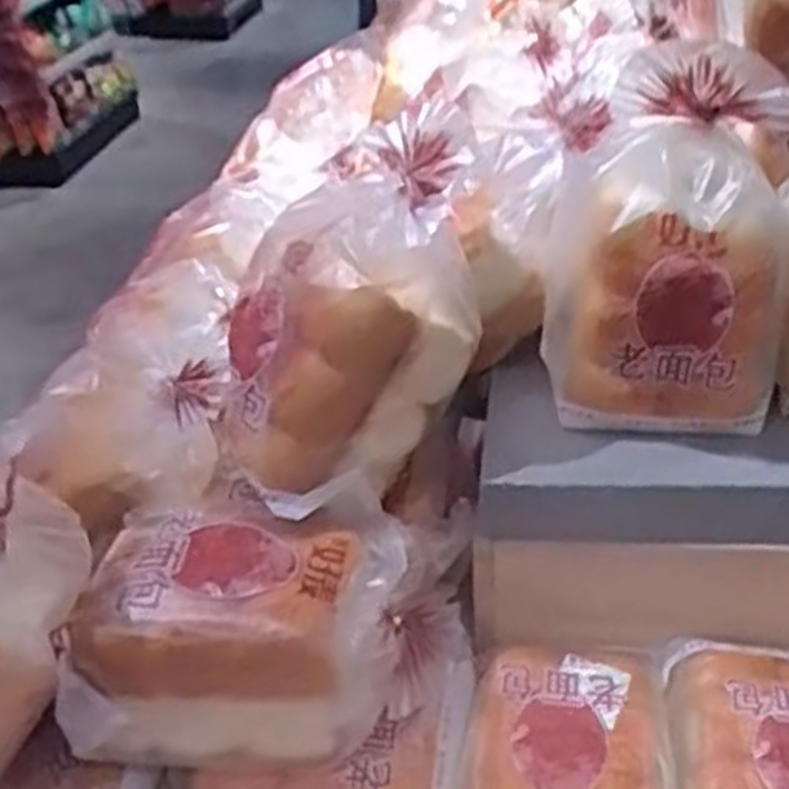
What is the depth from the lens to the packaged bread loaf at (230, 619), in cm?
63.7
